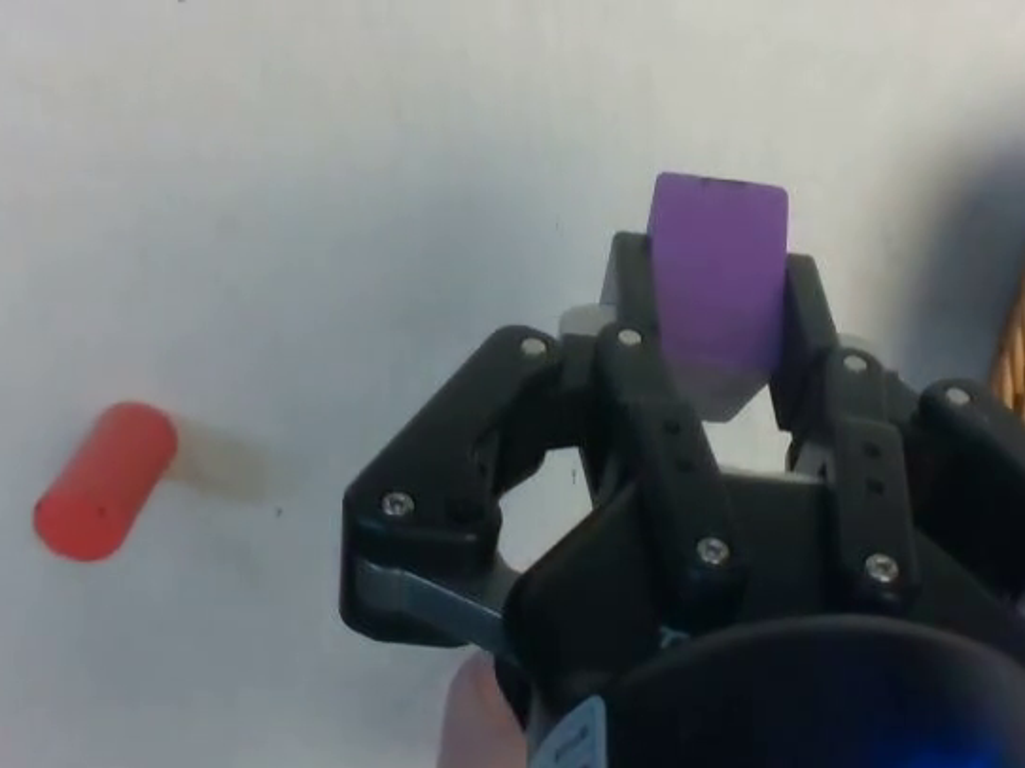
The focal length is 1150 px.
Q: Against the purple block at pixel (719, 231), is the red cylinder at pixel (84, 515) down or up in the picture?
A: down
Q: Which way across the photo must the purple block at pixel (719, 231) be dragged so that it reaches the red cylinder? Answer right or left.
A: left
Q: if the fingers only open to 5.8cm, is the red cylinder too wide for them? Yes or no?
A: no
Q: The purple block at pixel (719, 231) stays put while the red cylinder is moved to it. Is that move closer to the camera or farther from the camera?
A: closer
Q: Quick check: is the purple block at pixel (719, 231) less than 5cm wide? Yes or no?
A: yes
